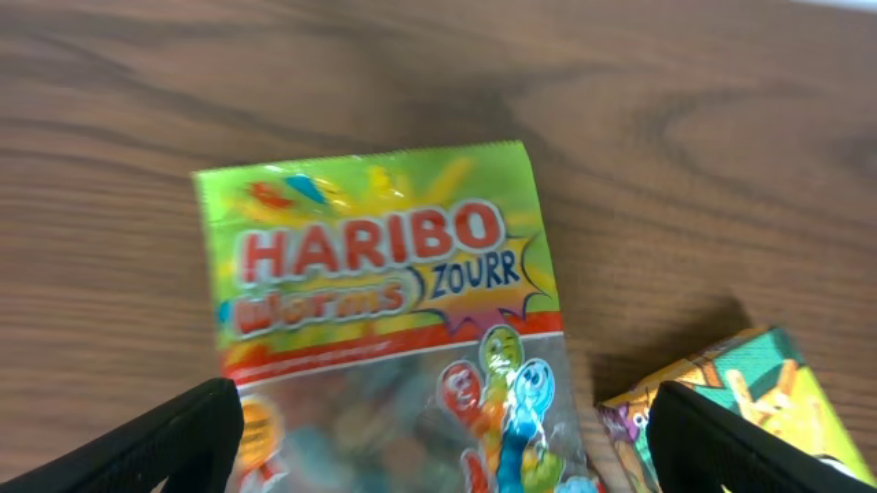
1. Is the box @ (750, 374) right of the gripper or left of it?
Should be right.
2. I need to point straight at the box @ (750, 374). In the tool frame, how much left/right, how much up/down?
Move 4.7 in right and 1.8 in down.
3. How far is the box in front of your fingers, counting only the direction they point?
I'd say 2.4 in.
